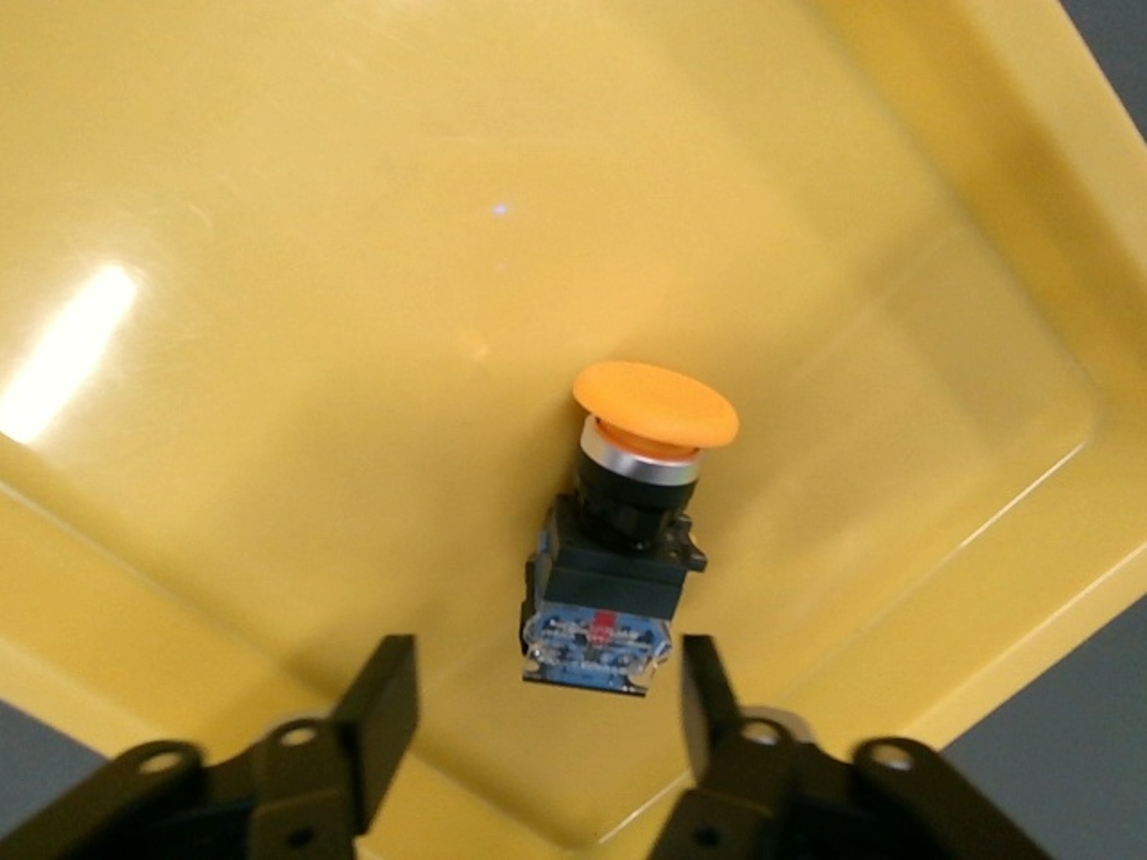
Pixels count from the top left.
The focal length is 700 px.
right or left: where does the yellow-capped button have to go to get to the shallow yellow plastic tray at (380,219)?
=> left
The shallow yellow plastic tray at (380,219) stays where it is. Does the yellow-capped button need to move up or down in the image to get there?
=> up
